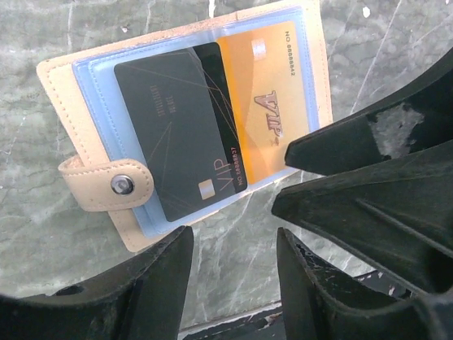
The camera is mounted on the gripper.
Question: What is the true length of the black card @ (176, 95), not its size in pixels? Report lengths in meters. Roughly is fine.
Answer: 0.08 meters

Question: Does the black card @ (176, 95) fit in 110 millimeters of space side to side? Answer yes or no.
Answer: Yes

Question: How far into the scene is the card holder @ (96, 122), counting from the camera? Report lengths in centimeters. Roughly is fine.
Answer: 15 centimeters

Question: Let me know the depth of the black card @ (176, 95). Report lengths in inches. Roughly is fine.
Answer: 6 inches

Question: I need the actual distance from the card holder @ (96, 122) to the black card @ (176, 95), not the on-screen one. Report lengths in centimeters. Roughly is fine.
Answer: 4 centimeters

